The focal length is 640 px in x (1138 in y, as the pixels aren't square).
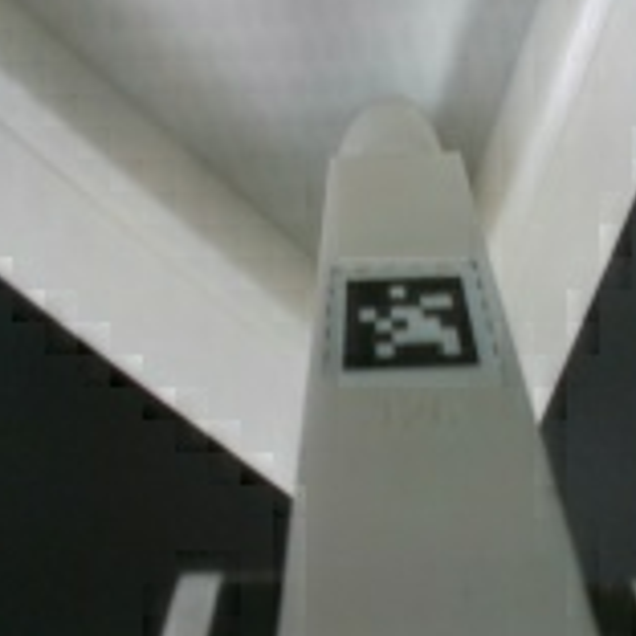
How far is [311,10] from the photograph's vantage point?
16.9cm

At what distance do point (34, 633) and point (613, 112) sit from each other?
0.647 feet

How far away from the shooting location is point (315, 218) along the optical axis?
18.3 centimetres

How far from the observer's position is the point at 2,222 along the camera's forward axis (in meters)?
0.156

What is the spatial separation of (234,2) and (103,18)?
3.4cm

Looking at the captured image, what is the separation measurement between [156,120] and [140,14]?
0.052ft

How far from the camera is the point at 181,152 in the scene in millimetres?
177

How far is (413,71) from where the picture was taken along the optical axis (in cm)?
17.1

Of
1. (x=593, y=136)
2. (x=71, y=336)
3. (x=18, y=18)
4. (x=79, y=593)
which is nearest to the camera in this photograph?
(x=593, y=136)

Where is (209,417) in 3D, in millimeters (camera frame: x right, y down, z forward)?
(-27, 14, 166)

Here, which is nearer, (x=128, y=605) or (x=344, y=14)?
(x=344, y=14)

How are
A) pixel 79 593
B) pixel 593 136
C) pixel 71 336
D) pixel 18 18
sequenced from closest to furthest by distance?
pixel 593 136, pixel 18 18, pixel 71 336, pixel 79 593

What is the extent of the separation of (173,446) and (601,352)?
13.2 centimetres

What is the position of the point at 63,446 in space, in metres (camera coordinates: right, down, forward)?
(-0.077, 0.022, 0.205)

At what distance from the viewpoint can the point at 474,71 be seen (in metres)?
0.170

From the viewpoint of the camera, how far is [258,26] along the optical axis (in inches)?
6.73

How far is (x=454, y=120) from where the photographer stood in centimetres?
17.4

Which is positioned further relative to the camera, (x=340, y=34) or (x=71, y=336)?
(x=71, y=336)

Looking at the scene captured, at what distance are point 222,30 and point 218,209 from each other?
0.027 m

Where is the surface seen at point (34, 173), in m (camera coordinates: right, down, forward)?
(-0.065, -0.019, 0.155)

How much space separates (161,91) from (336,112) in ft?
0.153

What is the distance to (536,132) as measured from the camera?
14.7 cm

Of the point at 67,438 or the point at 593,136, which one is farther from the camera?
the point at 67,438
